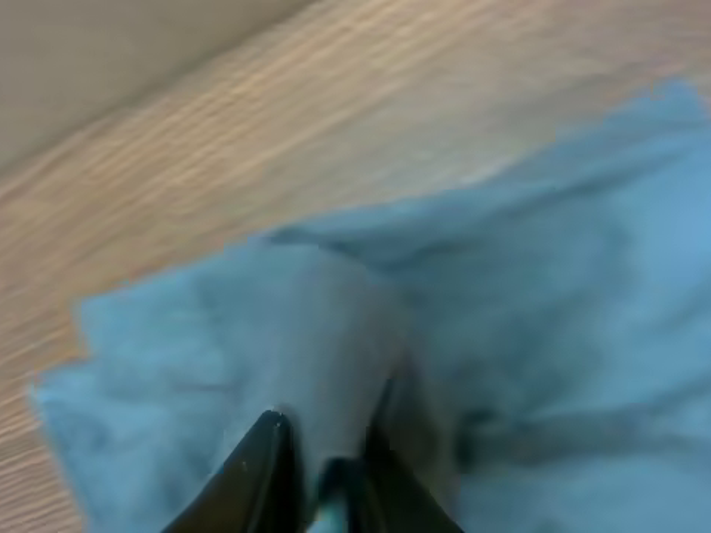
Depth to the spot at pixel <371, 132>, please. Use inches. Leave out the unit.
=> 9.5
Depth to the spot at pixel <137, 21>, please. Use inches. Leave out the unit.
=> 9.4
Depth to the spot at pixel <282, 91>, please. Use inches. Leave out the unit.
=> 10.2
Depth to the spot at pixel <522, 304>, please. Use inches. Leave out the unit.
=> 6.0
Depth to the spot at pixel <639, 399>, please. Use inches. Leave out the unit.
=> 5.4
Depth to the spot at pixel <421, 145>, please. Use inches. Leave out the unit.
=> 9.3
